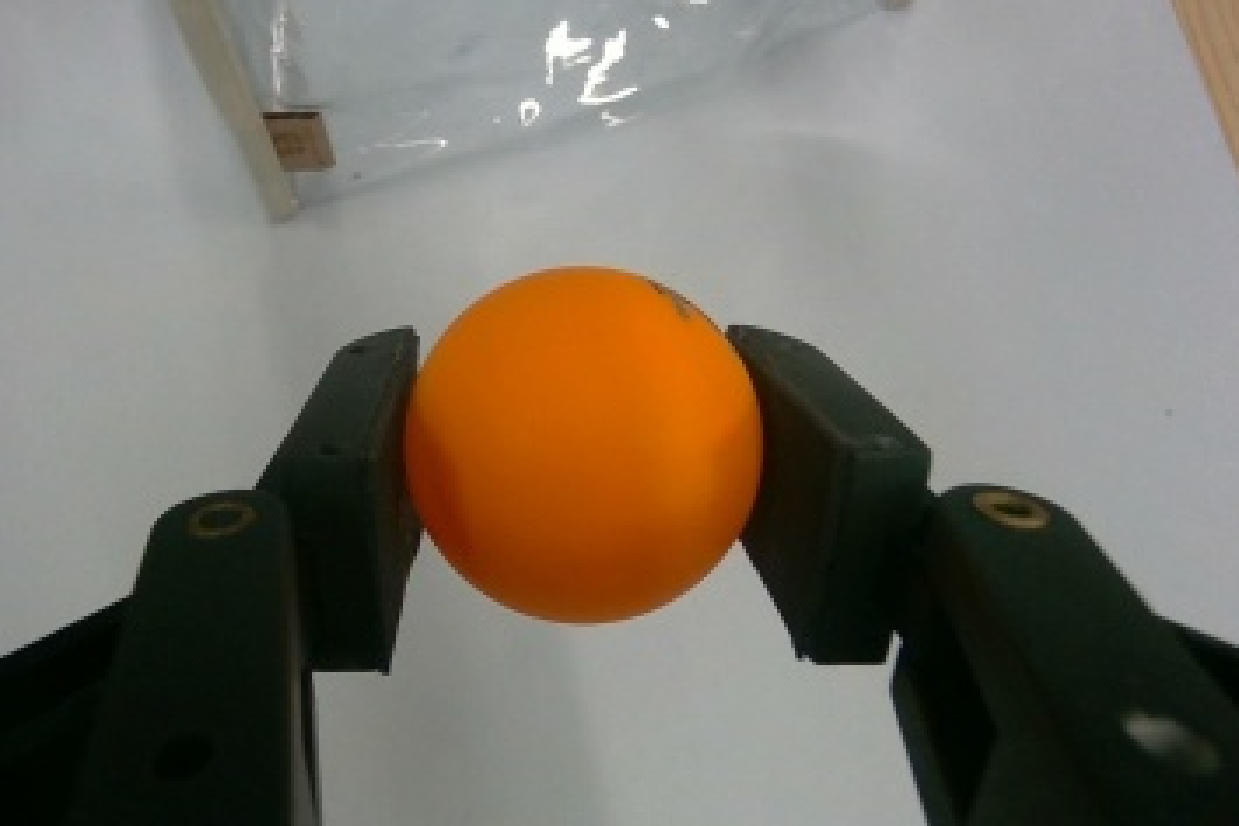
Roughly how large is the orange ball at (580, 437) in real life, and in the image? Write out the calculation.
Actual span ~ 4.3 cm
Endpoints: (505, 287), (663, 603)
Span in the image = sqrt((663 - 505)**2 + (603 - 287)**2) = 353 px
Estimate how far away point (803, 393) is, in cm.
8.7
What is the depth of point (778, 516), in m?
0.09
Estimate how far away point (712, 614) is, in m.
0.27
